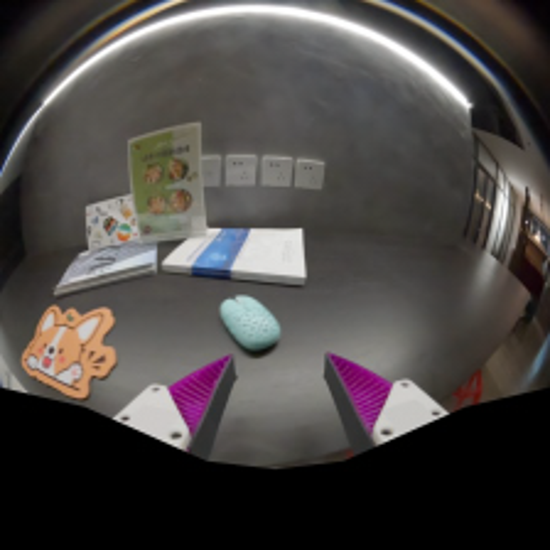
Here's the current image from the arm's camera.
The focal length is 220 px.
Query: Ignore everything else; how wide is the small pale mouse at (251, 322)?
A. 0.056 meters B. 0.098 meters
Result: A
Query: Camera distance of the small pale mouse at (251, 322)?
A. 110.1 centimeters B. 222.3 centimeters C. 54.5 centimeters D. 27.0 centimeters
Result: D
